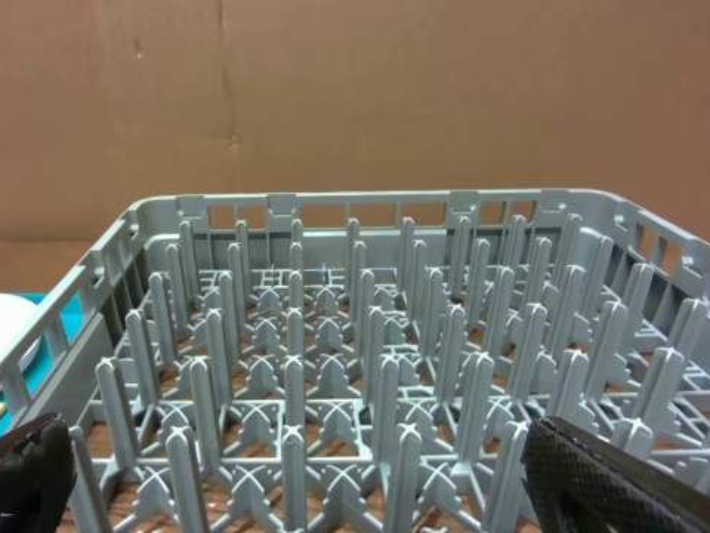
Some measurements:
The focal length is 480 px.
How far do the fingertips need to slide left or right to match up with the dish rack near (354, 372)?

4.2 cm right

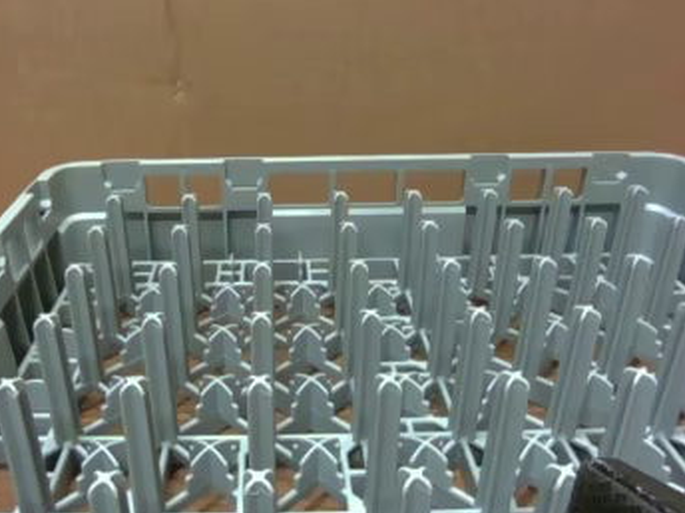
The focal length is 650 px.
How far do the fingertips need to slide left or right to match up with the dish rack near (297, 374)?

1.6 cm right

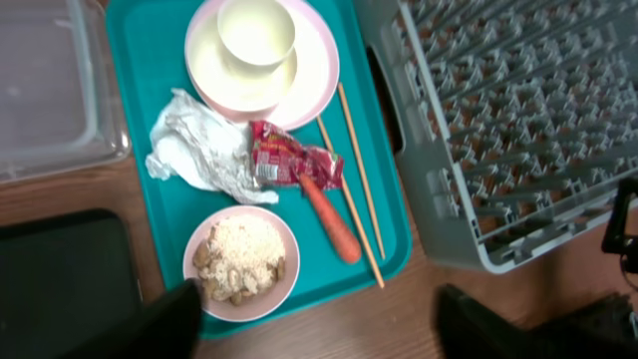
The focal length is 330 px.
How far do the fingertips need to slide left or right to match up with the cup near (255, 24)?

6.3 cm left

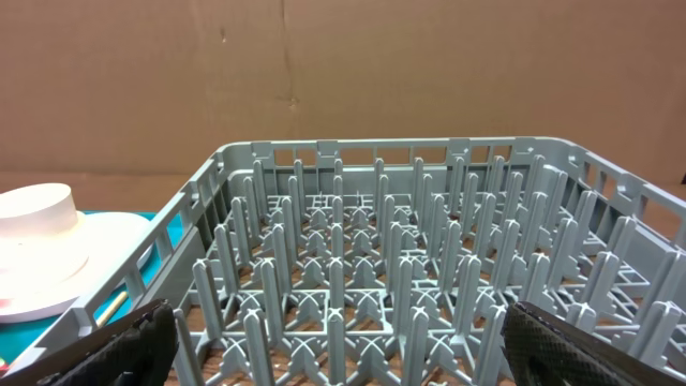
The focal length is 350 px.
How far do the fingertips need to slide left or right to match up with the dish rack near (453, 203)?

16.1 cm right

